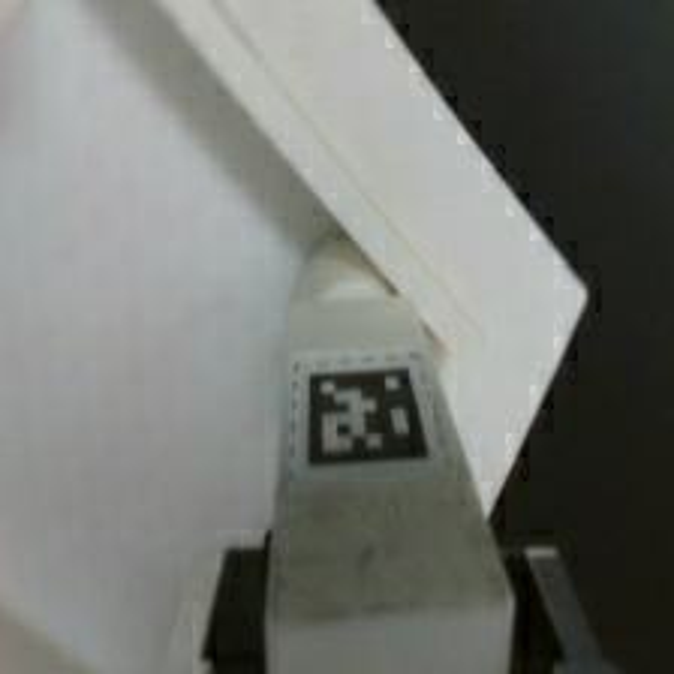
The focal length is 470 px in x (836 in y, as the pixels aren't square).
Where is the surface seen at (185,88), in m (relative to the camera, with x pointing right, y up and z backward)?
(-0.044, 0.038, -0.132)

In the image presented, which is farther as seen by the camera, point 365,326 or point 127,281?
point 127,281

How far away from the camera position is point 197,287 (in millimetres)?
143

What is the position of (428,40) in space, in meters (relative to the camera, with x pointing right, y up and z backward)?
(0.025, 0.047, -0.136)

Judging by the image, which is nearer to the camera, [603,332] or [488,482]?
[488,482]

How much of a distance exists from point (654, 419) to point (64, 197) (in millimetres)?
194

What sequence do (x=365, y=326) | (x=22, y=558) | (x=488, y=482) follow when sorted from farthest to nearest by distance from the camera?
(x=22, y=558)
(x=488, y=482)
(x=365, y=326)

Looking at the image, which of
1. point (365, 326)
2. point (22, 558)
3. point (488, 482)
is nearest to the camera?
point (365, 326)

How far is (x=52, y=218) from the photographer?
13.6 centimetres

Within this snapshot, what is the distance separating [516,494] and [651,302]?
0.057 m

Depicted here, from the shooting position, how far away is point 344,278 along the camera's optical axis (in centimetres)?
12.4

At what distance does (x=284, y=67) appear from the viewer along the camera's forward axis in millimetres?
108

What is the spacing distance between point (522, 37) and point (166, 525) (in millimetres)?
140

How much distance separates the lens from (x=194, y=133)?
0.442ft

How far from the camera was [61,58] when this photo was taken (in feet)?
0.421

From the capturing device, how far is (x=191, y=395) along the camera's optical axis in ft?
0.491

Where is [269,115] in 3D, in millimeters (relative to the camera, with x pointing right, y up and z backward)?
(-17, 28, -110)

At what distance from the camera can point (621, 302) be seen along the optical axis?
157 mm

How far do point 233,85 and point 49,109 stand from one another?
0.060 meters

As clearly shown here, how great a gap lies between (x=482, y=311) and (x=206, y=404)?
86 millimetres

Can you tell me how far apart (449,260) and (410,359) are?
3.3cm

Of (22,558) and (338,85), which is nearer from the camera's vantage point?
(338,85)

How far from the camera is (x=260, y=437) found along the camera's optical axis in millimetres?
154
